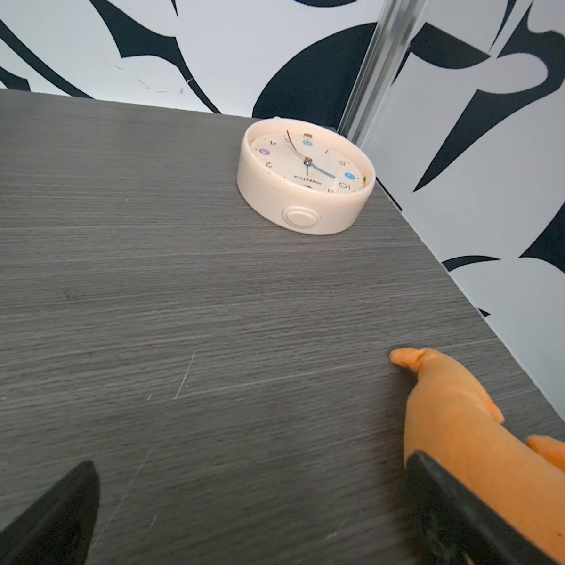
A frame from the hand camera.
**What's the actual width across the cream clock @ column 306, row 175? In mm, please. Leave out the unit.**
111

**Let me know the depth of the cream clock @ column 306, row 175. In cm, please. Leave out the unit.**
26.6

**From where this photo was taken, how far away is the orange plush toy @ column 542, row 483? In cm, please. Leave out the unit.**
11.0

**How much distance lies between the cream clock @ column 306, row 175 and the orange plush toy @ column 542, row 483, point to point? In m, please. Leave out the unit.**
0.225

